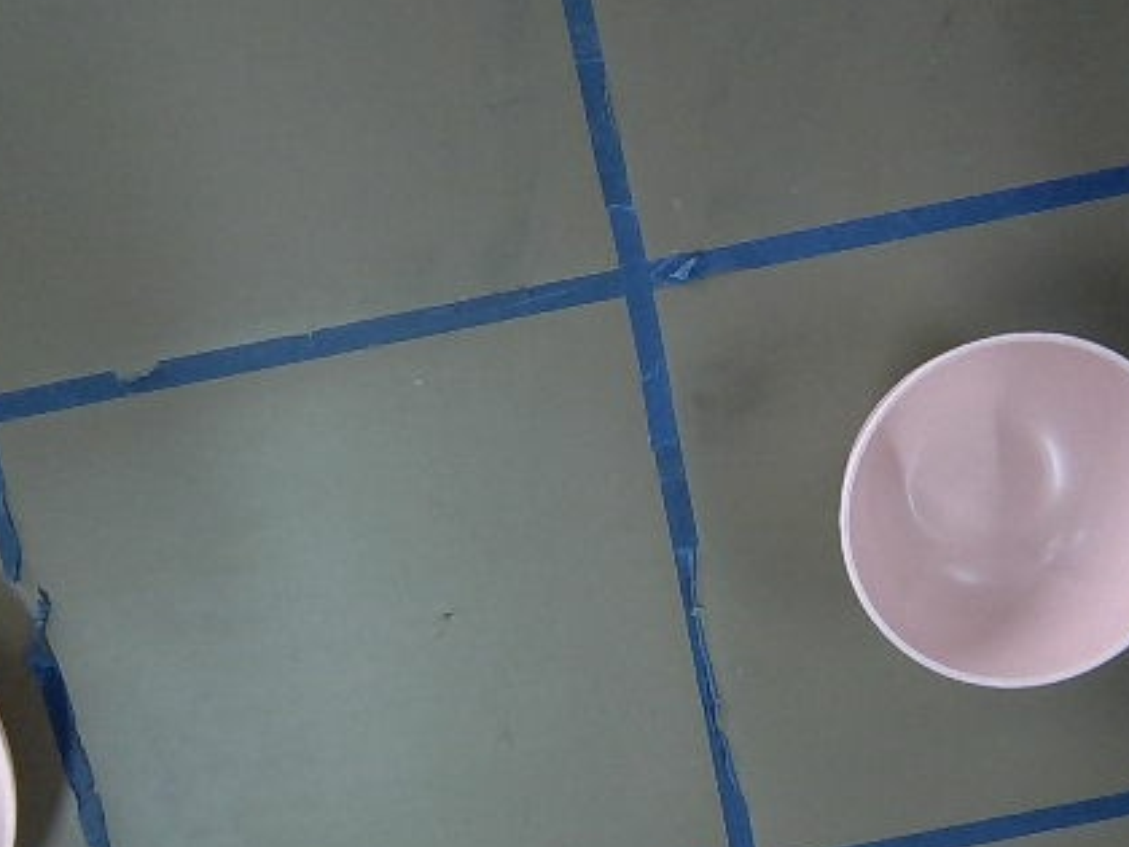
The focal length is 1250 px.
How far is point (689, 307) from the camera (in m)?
0.45
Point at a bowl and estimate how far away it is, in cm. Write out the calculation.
Position in the image: (1020, 504)
Endpoints: (1020, 334), (1020, 687)
Span in pixels = 687 − 334 = 353 px
Physical span ≈ 11.9 cm
Depth = focal length × physical span / span in pixels = 1250 × 11.9 / 353 = 42.1 cm
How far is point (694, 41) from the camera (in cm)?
42.9
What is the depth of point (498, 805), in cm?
48.1
